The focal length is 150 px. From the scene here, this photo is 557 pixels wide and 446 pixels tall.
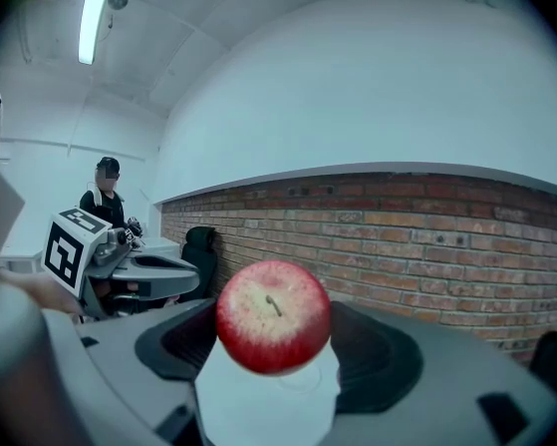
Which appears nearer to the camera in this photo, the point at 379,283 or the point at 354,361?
the point at 354,361

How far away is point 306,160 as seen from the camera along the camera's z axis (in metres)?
0.547

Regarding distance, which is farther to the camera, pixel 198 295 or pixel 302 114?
pixel 198 295

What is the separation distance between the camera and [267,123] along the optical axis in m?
0.665

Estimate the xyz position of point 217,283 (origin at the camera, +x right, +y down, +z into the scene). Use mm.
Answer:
(-462, 460, 1039)

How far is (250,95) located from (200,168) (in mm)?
595

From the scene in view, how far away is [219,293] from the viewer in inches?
40.23

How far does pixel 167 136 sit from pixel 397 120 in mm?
2541

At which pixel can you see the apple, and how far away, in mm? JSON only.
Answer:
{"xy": [274, 316], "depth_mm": 67}

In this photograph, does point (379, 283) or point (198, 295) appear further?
point (198, 295)

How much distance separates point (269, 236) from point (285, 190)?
0.261 meters

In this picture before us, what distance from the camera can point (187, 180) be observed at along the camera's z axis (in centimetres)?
111.6

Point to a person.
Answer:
(107,191)

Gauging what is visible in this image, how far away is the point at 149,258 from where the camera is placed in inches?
6.59

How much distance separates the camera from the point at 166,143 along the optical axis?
5.515 feet

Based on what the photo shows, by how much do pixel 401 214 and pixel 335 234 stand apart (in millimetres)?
270

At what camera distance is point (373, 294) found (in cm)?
49.8

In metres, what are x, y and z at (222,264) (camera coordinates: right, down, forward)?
(-0.402, 0.299, 1.015)

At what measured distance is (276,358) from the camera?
0.060m
